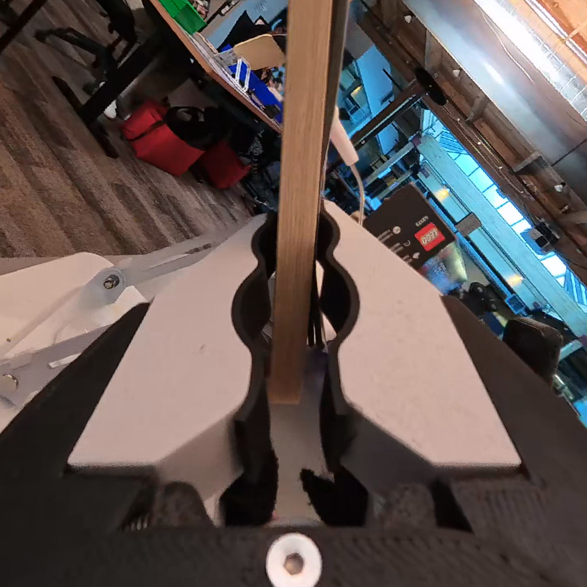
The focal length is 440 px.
camera-to-wooden stand board at (314,15) distance - 3.5 inches.
range pixel (355,424) to the wooden stand board at (314,15) - 3.2 inches.
pixel (355,335) camera depth - 3.4 inches.
pixel (341,459) range from camera - 3.2 inches.
which nearer pixel (355,424) or pixel (495,66) - Pixel (355,424).
pixel (67,91) distance to camera - 92.4 inches.
